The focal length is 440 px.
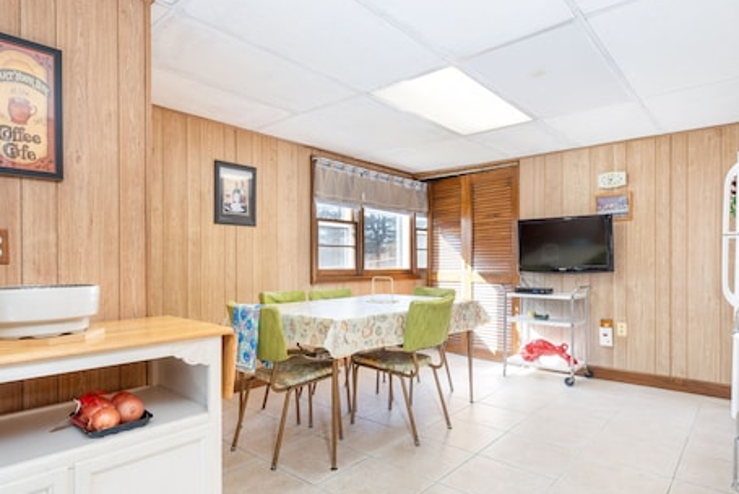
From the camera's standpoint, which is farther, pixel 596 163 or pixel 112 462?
pixel 596 163

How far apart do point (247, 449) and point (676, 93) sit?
11.7 feet

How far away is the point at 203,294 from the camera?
3514mm

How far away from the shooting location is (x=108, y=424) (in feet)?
4.19

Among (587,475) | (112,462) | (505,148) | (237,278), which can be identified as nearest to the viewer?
(112,462)

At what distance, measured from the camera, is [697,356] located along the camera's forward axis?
3.83 meters

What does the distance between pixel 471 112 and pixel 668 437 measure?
259 cm

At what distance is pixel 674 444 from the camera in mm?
2735

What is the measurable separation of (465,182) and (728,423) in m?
3.26

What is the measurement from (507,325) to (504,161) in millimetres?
1792

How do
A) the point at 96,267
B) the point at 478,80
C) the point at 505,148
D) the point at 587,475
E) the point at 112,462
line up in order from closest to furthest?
the point at 112,462, the point at 96,267, the point at 587,475, the point at 478,80, the point at 505,148

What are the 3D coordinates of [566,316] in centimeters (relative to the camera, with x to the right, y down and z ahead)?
(197, 71, 449)

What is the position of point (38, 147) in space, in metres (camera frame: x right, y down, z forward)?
(-1.18, -0.35, 1.54)

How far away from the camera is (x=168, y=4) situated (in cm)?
199

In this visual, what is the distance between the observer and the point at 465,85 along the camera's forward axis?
294 cm

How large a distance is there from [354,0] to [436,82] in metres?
1.02

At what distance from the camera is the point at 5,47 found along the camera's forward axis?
1.49 m

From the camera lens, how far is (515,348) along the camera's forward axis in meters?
4.84

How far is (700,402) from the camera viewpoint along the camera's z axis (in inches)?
141

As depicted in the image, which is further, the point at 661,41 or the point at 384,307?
the point at 384,307

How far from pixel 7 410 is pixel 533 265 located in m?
4.28

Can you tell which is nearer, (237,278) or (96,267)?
(96,267)

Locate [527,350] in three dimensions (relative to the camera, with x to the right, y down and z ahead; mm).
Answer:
(1559, 1040, 4410)
